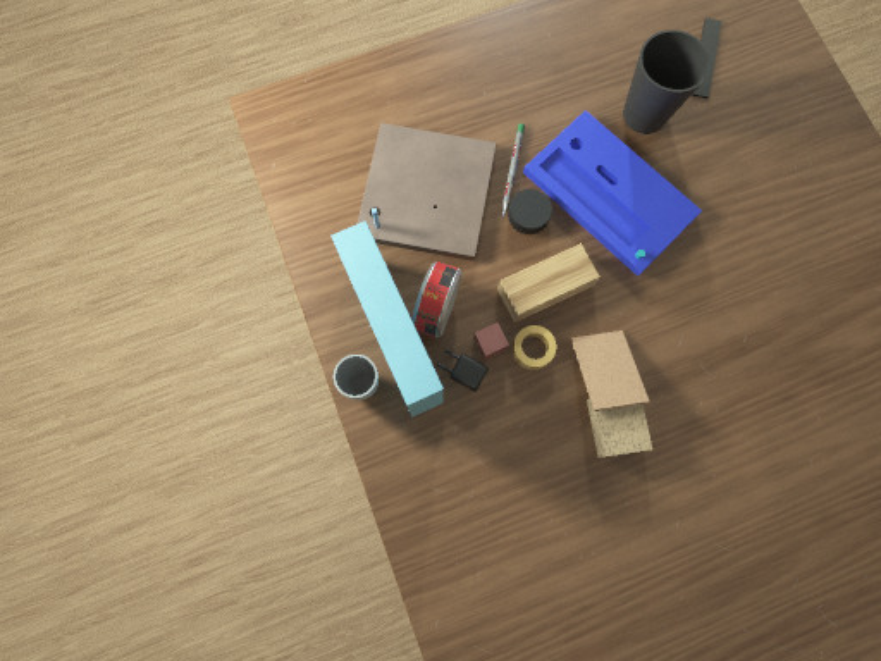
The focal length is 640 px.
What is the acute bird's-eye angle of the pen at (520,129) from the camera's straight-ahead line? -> 11 degrees
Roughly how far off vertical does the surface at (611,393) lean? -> 67 degrees
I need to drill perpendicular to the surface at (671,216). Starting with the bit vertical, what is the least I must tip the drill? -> 0 degrees
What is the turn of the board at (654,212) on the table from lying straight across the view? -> 45 degrees
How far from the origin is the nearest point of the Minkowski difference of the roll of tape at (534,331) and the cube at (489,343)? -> 0.7 cm
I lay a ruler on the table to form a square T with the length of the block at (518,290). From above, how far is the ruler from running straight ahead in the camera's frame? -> 25 degrees
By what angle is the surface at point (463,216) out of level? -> 0 degrees
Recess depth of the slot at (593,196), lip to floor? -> 0.8 cm
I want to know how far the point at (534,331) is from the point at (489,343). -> 5.8 cm
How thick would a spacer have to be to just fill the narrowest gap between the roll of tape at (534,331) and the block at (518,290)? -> 1.4 cm
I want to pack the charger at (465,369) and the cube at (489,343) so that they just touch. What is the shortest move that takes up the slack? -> 0.8 cm
